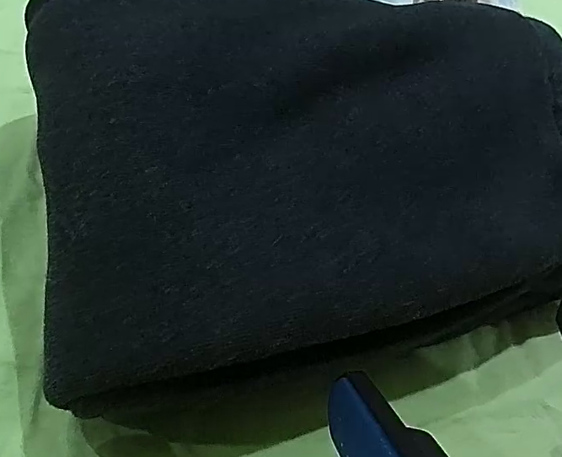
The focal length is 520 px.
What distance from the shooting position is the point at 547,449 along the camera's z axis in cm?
18.1

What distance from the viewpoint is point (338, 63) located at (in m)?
0.178

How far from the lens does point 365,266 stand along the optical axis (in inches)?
5.91

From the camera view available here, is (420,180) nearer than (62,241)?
No

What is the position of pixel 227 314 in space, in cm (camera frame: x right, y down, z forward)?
(-1.4, 2.3, 13.4)

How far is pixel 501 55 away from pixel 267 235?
0.444ft

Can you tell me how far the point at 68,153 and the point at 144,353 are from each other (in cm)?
6.5

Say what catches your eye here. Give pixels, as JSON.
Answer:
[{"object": "dark pants", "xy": [288, 190]}]

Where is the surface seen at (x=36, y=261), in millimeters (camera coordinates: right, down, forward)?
(-93, 13, 183)

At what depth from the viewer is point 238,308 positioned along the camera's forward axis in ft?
0.445

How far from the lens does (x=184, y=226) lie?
0.142 meters

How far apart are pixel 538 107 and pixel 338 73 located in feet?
0.310

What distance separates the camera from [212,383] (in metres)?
0.146

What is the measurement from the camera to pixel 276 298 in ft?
0.456

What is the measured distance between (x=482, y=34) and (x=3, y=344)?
0.735 ft

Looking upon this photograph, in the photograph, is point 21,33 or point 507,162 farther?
point 21,33

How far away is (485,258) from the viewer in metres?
0.165
